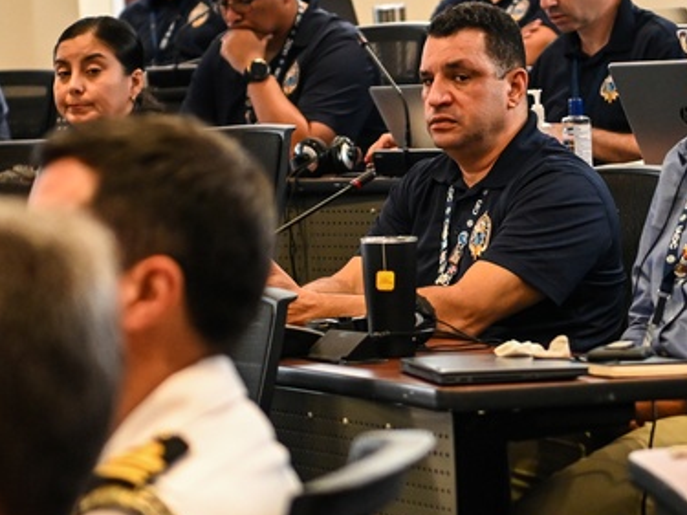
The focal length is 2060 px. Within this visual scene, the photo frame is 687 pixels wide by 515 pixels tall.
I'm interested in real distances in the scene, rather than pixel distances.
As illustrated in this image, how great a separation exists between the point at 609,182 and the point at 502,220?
37 cm

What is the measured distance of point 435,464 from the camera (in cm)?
297

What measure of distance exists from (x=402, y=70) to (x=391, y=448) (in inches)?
176

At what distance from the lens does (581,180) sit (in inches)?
148

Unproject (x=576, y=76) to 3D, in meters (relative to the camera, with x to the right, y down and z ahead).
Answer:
(0.63, -0.49, 5.57)

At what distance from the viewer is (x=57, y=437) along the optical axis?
1.23 m

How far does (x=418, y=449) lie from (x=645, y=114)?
315 centimetres

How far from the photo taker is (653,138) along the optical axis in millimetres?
4750

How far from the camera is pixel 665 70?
4.58 metres

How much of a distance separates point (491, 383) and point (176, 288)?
3.95ft

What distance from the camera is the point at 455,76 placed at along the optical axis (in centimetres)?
391

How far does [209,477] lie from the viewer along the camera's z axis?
1573mm

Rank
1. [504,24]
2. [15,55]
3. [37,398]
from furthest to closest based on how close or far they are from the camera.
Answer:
1. [15,55]
2. [504,24]
3. [37,398]

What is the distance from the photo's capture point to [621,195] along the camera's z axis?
13.1 feet

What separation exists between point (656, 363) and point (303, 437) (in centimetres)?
72

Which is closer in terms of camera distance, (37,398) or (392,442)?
(37,398)

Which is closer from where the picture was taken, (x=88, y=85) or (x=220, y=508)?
(x=220, y=508)

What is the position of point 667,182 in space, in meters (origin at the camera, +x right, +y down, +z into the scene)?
(0.58, -0.13, 3.66)

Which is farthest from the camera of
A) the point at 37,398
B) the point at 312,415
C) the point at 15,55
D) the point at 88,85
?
the point at 15,55

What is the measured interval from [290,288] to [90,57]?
146 centimetres

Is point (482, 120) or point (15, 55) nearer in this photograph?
point (482, 120)

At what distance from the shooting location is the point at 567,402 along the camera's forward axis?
9.20 ft

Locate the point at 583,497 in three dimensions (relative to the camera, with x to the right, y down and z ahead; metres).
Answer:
(0.36, 0.36, 3.11)
